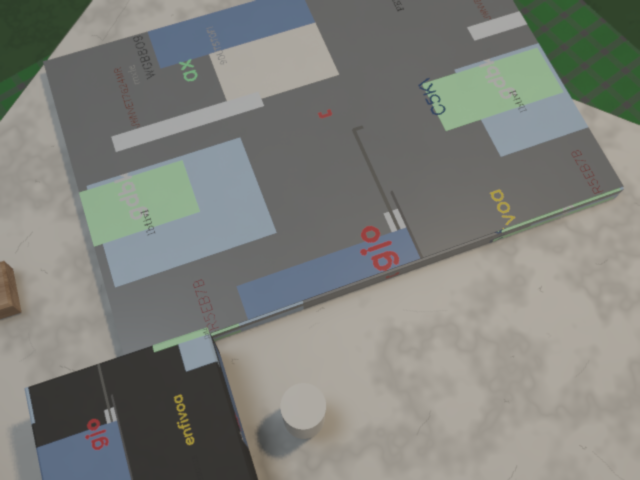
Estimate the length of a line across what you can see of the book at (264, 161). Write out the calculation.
Real span ≈ 23.6 cm
Opposite edges: (85, 213), (558, 77)
Span in the image = sqrt((558 - 85)^2 + (213 - 77)^2) = 492 px
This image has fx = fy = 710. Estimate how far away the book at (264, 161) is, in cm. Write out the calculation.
Distance = focal length * real span / span in the image = 710 * 23.6 / 492 = 34.1 cm
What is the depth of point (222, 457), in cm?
25.3
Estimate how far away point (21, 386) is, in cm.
30.1
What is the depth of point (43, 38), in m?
1.103
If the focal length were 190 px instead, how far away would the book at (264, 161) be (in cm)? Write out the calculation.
Distance = focal length * real span / span in the image = 190 * 23.6 / 492 = 9.1 cm
